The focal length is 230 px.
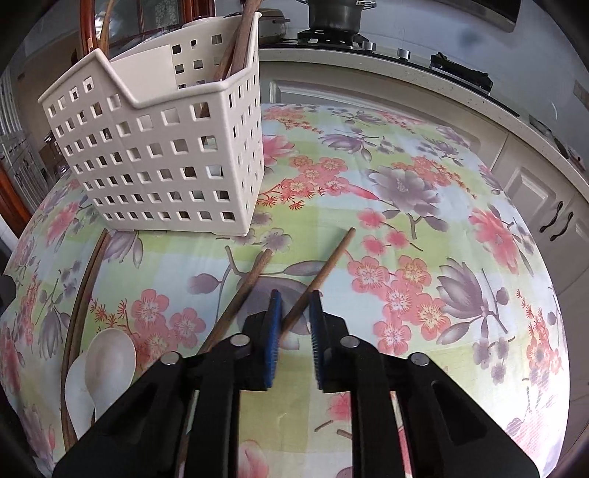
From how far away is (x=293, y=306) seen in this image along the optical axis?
0.13 meters

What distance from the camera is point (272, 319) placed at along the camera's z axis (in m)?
0.10

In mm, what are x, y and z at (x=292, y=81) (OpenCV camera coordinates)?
(-11, -471, 540)

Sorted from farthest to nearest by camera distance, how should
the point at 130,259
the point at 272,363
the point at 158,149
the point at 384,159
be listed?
the point at 384,159
the point at 130,259
the point at 158,149
the point at 272,363

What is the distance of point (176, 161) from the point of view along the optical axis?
10.8 centimetres

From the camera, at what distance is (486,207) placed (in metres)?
0.20

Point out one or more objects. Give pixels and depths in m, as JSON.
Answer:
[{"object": "brown chopstick", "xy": [331, 257], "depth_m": 0.154}, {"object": "white perforated utensil holder", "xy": [166, 158], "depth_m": 0.106}]

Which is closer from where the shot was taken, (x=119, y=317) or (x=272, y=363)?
(x=272, y=363)

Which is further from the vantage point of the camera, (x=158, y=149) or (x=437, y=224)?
(x=437, y=224)

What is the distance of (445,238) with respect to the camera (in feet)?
0.55

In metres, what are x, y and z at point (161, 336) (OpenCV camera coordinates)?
(-0.084, 0.058, 0.116)

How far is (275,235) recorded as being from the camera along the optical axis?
6.53 inches

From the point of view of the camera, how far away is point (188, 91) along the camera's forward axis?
0.07m

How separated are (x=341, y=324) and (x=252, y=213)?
0.11 metres

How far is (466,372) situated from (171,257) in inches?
8.80

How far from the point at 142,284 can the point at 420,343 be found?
0.19 m

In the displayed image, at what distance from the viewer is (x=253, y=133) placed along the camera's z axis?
146mm

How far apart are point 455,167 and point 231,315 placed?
32.1cm
